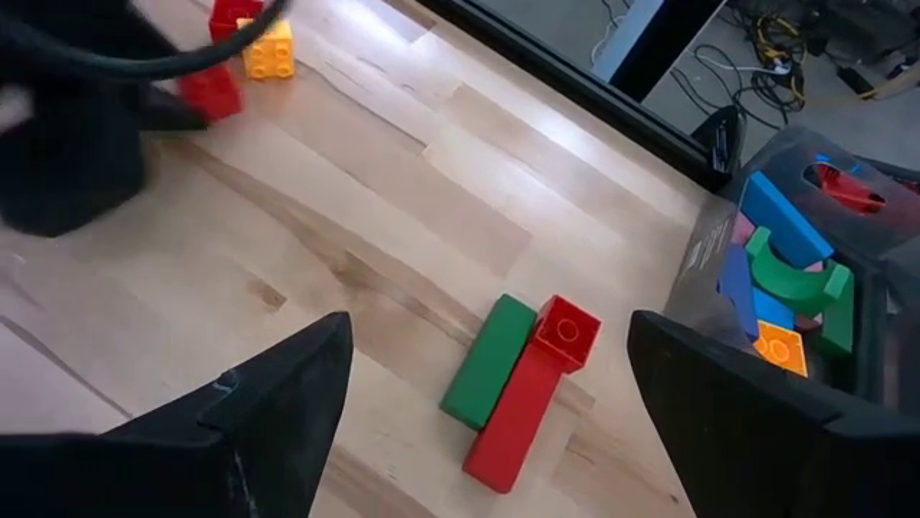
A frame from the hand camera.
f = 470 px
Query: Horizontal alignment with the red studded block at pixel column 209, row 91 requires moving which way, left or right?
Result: left
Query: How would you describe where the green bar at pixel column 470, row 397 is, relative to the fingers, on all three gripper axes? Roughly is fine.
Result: left: 0.00 m; down: 0.10 m; forward: 0.11 m
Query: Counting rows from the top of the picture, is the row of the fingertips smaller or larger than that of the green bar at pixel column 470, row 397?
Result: smaller
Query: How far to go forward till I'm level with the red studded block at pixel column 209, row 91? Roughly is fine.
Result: 0.21 m
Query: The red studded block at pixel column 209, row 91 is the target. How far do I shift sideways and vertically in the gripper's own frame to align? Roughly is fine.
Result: left: 0.16 m; up: 0.05 m
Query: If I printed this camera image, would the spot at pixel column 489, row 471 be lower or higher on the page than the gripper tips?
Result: lower
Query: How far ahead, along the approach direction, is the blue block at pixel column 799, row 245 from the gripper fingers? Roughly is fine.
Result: 0.21 m
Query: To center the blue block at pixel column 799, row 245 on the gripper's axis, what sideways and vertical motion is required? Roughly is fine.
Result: right: 0.23 m; down: 0.05 m
